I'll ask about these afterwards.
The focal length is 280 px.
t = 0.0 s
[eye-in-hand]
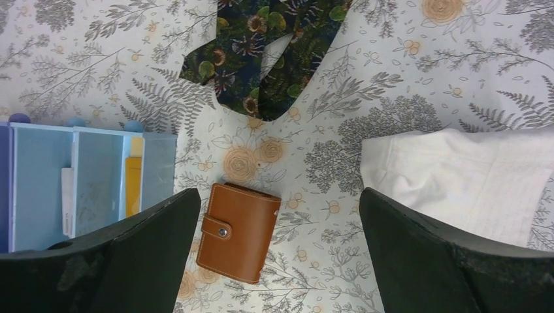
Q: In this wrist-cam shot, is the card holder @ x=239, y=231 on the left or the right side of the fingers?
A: Looks like left.
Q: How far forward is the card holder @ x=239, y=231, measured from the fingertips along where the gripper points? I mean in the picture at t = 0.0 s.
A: 6.0 cm or so.
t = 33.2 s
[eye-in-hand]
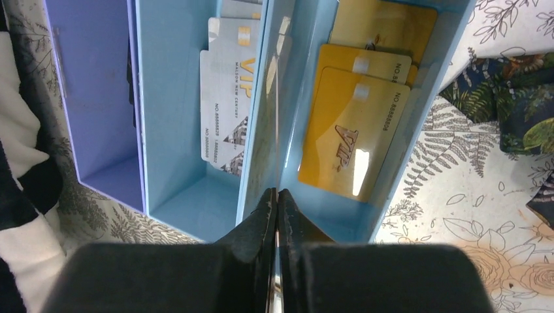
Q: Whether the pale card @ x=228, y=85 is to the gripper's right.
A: no
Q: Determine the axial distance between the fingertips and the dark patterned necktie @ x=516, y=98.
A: Something like 2.4 cm.
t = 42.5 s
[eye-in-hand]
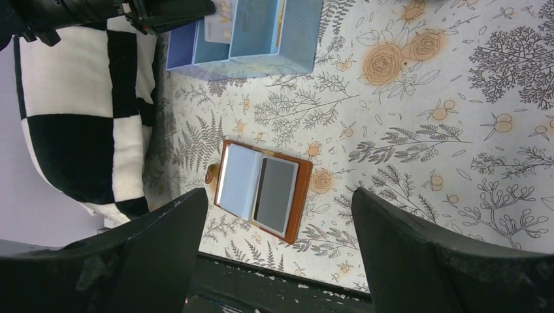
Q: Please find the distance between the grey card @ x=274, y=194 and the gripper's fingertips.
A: 21.1 cm.
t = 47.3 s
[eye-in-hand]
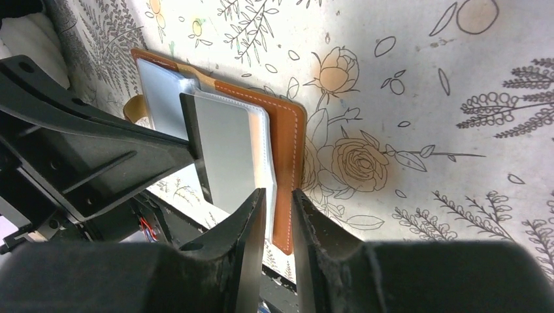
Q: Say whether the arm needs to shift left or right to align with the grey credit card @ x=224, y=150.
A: Going by the photo, left.
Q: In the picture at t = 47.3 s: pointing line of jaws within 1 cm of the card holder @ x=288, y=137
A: no
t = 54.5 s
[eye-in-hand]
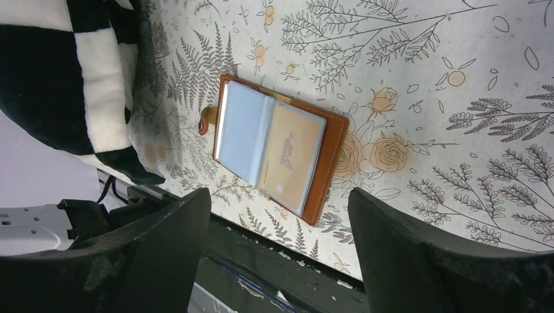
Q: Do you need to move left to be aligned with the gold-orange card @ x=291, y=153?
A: no
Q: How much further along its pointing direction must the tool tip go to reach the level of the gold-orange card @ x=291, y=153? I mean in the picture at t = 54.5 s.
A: 8.7 cm from the fingertips.
